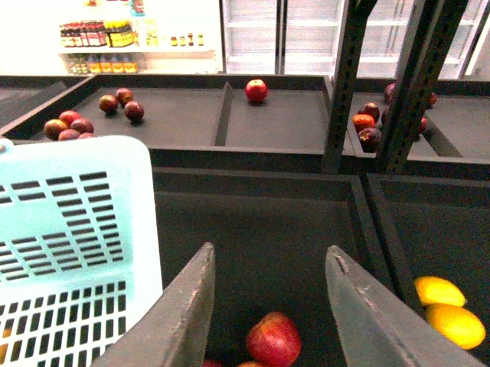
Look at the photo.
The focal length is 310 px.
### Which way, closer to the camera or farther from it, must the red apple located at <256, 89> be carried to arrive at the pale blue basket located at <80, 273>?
Closer.

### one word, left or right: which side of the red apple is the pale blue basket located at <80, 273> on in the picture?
Left.

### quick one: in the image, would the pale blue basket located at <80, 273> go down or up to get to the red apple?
Up.

